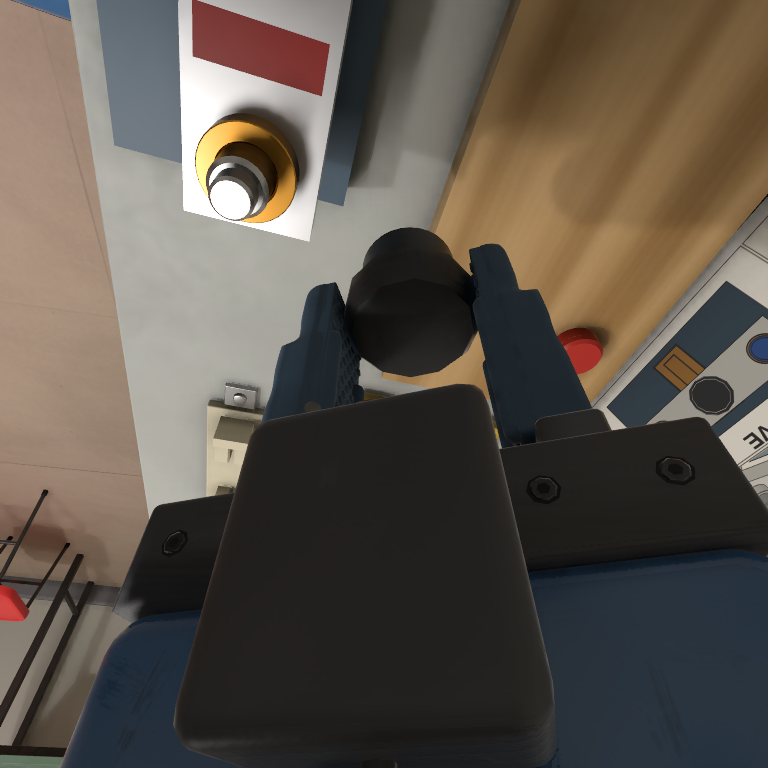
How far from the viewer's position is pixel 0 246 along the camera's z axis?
1154 millimetres

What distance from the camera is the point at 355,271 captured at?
284mm

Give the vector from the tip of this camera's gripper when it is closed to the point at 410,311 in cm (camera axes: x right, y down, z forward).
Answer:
(-0.1, 0.7, -2.0)

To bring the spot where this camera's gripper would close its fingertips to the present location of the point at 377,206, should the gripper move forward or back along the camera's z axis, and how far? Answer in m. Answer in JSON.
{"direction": "forward", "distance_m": 0.100}

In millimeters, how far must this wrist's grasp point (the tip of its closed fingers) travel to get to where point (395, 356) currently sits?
22

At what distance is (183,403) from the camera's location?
36.5cm

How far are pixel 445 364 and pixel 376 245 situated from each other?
4.8 cm

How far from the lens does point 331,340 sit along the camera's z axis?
0.127m

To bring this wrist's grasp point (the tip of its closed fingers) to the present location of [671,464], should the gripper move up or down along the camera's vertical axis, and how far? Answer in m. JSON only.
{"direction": "down", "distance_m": 0.040}

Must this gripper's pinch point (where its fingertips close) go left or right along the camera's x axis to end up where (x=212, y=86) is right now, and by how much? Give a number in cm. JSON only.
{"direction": "left", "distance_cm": 6.4}

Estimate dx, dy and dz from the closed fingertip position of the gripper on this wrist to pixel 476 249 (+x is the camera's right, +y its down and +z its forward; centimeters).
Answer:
(1.9, -1.3, -1.5)

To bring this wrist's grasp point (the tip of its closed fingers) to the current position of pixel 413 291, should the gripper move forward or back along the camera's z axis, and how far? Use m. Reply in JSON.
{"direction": "back", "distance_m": 0.024}

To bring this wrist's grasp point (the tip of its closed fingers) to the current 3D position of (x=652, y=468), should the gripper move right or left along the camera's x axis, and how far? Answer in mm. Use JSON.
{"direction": "right", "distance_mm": 29}

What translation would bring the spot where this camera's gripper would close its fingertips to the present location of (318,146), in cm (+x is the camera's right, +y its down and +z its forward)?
(-3.2, -5.4, 0.3)

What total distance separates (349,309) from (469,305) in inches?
1.43

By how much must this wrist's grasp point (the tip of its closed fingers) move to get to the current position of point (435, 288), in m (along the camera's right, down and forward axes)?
(0.006, 0.001, -0.024)

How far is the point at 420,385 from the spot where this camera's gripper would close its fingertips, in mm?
175

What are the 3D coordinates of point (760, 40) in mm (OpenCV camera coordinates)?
(156, -142, 190)

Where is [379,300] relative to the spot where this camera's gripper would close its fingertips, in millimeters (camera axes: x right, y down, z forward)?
(-10, 4, -21)

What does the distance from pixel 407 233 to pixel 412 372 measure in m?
0.047
